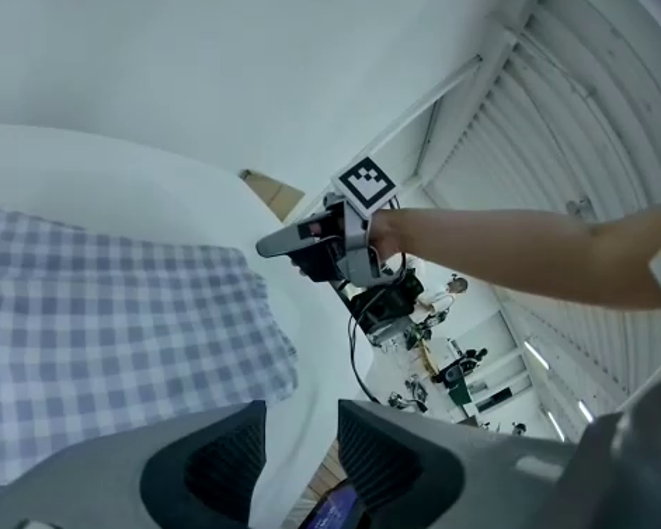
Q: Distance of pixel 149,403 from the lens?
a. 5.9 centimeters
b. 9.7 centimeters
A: b.
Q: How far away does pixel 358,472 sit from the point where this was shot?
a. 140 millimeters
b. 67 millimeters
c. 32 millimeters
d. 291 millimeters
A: b.
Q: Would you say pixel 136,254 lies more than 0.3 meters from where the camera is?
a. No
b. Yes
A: a.
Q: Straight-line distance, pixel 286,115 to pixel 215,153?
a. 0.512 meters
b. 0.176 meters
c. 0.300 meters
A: c.
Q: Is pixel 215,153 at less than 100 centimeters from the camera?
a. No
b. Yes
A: b.
